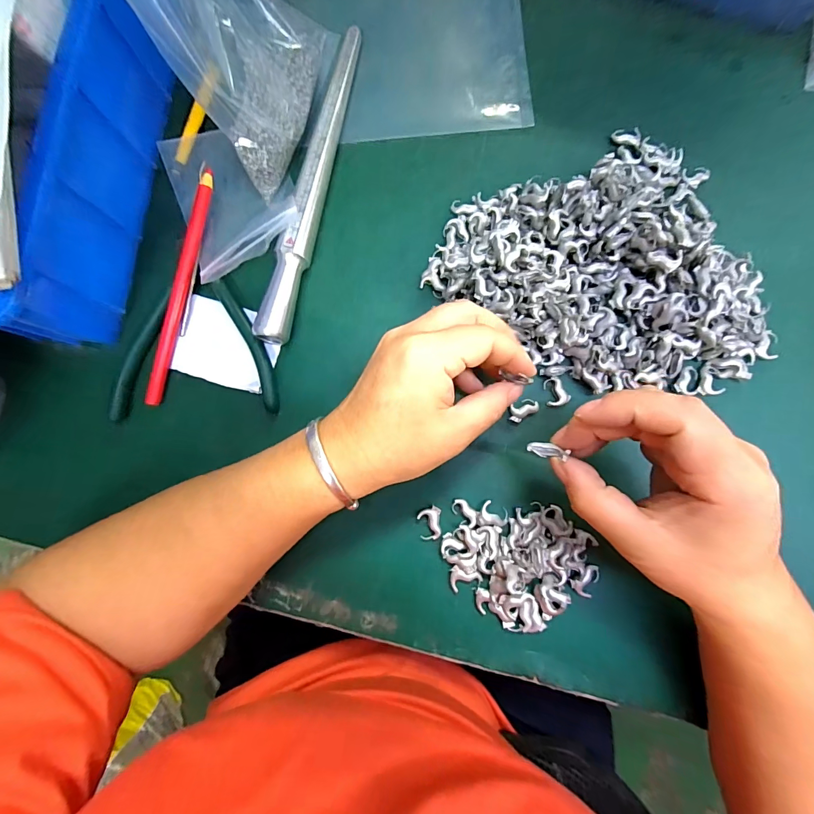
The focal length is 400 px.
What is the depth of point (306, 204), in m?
0.27
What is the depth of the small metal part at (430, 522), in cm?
25.6
